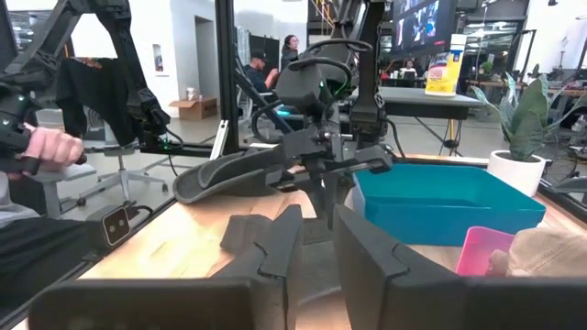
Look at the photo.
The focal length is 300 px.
The estimated depth of pixel (296, 249) from the camera is 7.4 cm.
The estimated depth of pixel (139, 189) from the camera is 263.6 cm.
The estimated depth of pixel (178, 152) from the camera is 86.3 cm.
